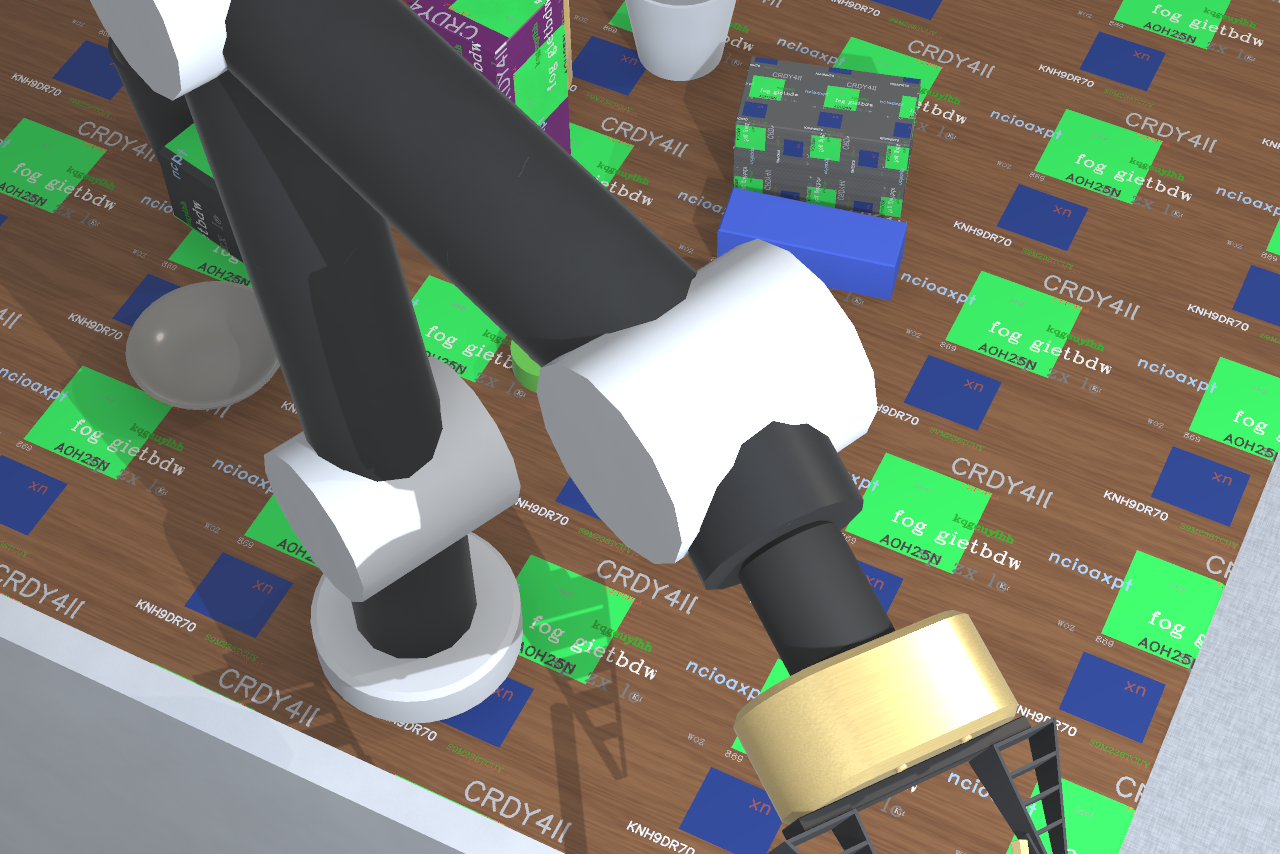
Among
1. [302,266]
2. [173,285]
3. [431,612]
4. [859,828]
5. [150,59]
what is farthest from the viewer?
[173,285]

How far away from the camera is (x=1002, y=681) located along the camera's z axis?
88.0 centimetres

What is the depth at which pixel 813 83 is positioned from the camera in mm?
1526

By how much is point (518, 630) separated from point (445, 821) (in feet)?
1.069

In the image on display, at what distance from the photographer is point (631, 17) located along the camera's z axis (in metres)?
1.600

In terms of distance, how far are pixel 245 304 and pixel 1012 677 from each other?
0.569 metres

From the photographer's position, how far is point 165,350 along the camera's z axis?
4.859 ft

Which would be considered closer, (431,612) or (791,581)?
(791,581)

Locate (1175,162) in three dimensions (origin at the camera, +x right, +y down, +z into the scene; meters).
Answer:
(0.386, -0.191, 1.581)

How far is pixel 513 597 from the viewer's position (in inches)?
52.43

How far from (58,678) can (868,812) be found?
0.479 m

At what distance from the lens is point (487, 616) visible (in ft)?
4.343

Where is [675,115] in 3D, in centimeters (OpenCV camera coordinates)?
(2.6, -22.9, 161.2)

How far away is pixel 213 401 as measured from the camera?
4.775 ft

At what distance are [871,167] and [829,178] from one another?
1.30 inches

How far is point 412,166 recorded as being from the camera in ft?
3.009
